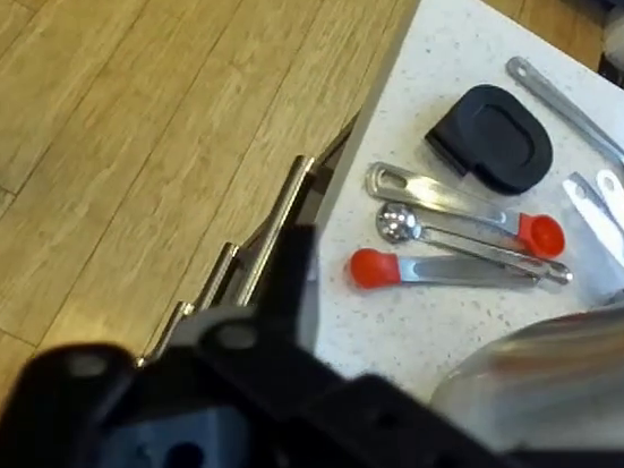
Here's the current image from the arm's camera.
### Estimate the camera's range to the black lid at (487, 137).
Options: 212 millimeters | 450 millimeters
450 millimeters

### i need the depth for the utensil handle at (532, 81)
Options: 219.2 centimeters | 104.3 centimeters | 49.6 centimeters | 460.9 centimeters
49.6 centimeters

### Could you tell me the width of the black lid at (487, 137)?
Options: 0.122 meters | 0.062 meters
0.062 meters

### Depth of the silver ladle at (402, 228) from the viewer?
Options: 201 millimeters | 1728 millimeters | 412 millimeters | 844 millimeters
412 millimeters

